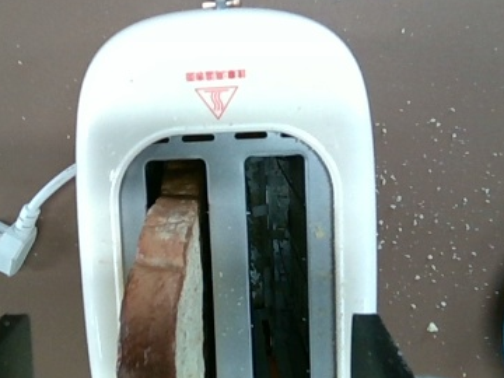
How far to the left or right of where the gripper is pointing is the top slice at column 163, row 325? Left by 0.4 in.
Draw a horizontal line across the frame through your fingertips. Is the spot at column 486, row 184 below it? No.
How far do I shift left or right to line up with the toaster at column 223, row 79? Right by 0.3 in.
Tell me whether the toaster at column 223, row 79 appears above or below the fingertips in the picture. Above.
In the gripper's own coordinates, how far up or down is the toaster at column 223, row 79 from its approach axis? Up by 2.9 in.
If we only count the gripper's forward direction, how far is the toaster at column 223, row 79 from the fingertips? Approximately 2.4 in.
